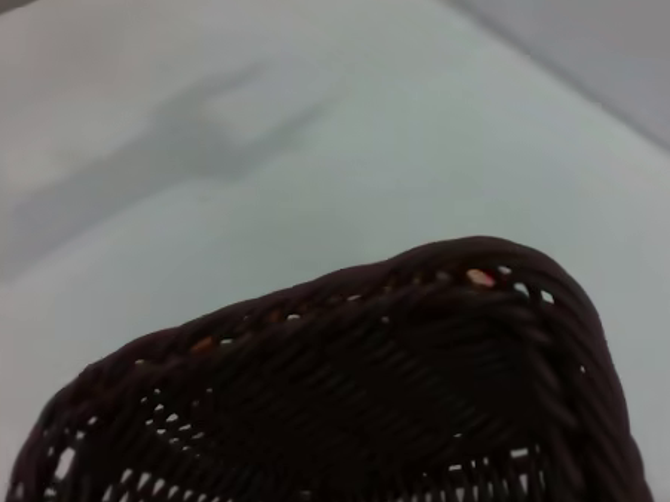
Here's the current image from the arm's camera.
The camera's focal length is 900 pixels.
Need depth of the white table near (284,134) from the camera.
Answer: about 0.544 m
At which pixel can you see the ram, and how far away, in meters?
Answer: ram not found
